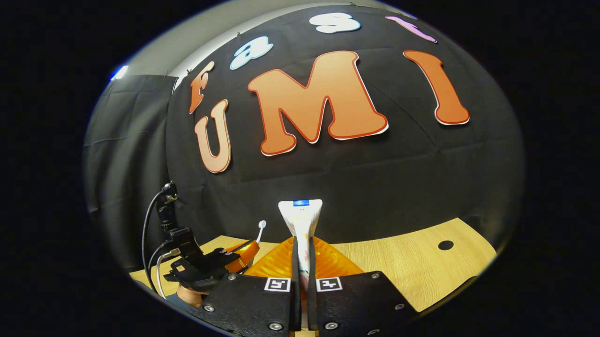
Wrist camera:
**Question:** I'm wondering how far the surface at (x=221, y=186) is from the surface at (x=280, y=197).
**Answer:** 26.8 cm

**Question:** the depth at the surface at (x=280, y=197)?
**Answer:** 42.4 cm

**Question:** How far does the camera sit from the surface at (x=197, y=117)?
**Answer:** 51.4 cm

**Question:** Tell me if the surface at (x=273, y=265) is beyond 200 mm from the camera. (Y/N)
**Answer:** N

